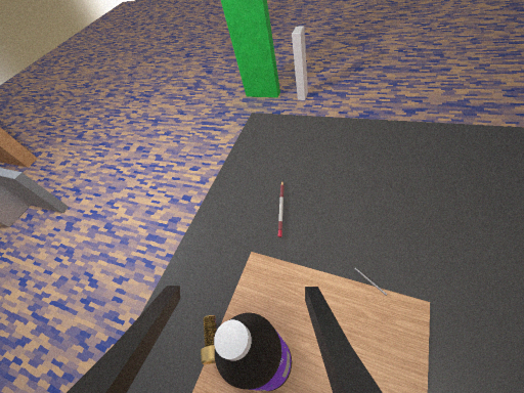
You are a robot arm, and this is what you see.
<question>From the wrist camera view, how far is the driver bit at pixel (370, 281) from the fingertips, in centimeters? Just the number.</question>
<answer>32.9</answer>
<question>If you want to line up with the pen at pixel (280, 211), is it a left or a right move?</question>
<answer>right</answer>
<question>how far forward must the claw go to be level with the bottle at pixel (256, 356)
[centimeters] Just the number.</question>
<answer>8.7</answer>
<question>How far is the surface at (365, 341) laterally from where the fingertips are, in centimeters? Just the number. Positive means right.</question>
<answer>15.3</answer>
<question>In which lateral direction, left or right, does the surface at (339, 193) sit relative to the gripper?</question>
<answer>right</answer>
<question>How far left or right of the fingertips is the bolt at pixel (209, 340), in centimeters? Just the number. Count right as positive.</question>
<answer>-6.6</answer>
